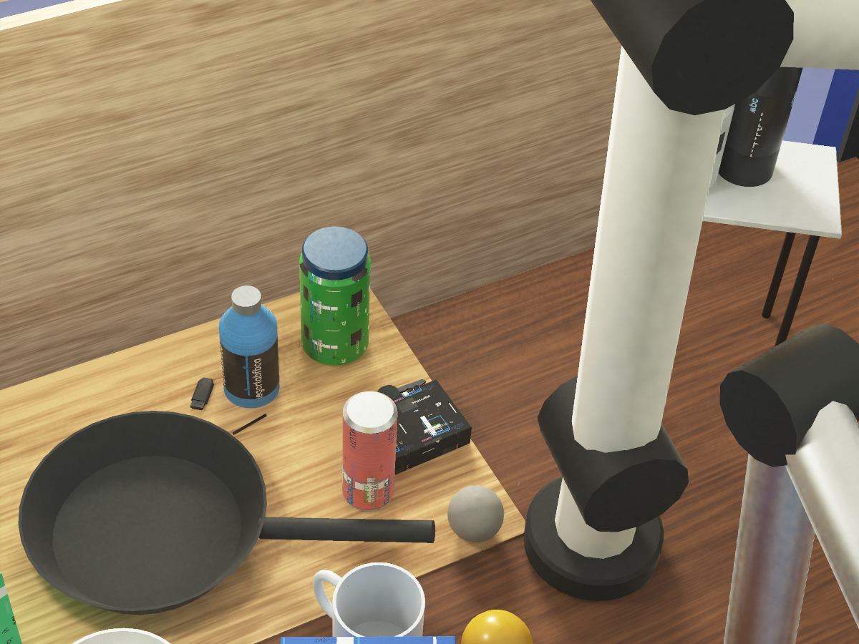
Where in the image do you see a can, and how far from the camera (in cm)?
[369,450], 146.2 cm

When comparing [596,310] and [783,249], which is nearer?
[596,310]

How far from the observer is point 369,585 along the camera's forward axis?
140.3 cm

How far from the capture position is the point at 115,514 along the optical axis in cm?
151.8

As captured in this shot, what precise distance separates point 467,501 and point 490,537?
0.05 m

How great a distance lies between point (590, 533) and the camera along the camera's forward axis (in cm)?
144.4

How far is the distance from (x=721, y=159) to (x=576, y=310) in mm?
308

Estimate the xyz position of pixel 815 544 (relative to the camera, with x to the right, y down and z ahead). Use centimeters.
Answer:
(39.4, 22.7, 154.0)

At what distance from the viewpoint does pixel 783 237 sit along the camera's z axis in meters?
1.85

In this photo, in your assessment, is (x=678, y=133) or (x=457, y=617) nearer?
(x=678, y=133)

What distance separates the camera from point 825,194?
153.2cm

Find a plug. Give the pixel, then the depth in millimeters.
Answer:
[202,393], 1626 millimeters

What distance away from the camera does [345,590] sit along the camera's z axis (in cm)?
138.3

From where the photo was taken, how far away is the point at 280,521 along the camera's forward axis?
1.47m

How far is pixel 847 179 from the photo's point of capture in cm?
192.9

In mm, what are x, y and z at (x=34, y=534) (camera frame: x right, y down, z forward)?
(-385, 206, 1468)

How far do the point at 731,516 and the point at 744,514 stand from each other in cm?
40.8

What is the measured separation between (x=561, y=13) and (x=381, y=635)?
89.8cm

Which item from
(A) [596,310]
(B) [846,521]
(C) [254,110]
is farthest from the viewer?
(C) [254,110]
